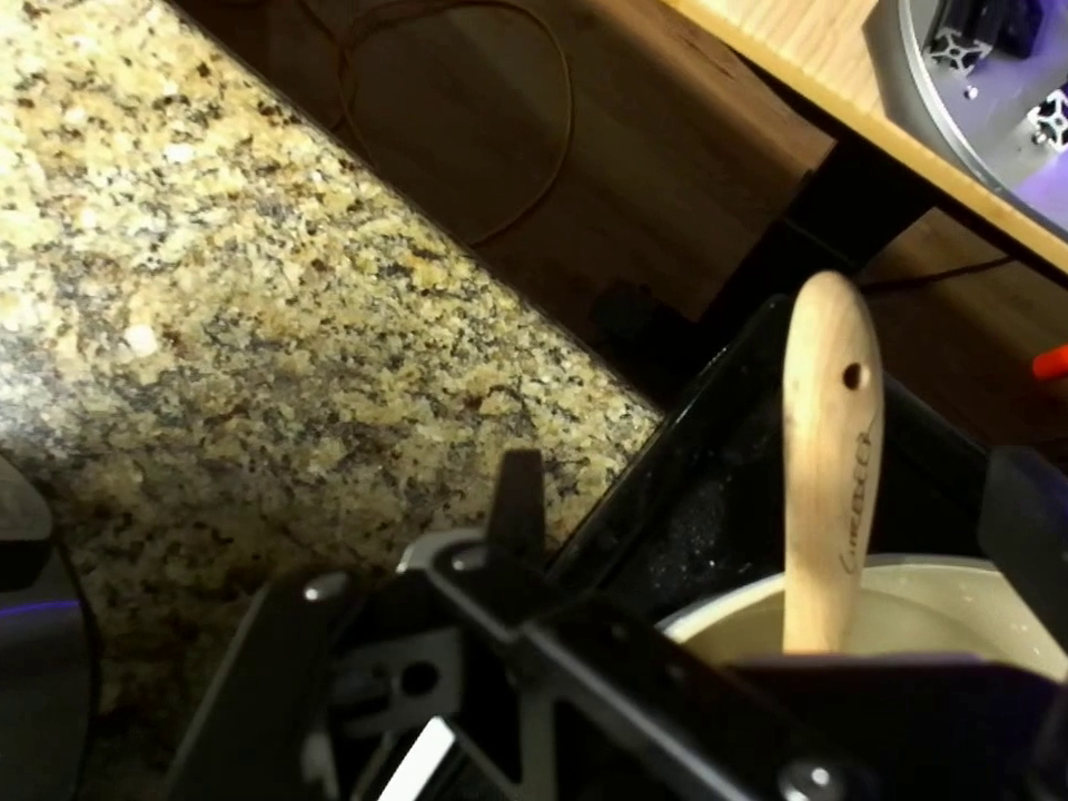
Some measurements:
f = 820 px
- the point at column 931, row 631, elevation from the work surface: 85 millimeters.
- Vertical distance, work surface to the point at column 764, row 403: 57 millimeters.
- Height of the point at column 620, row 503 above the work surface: 60 millimeters.
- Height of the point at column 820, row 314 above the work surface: 218 millimeters.
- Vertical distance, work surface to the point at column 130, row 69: 0 millimeters.
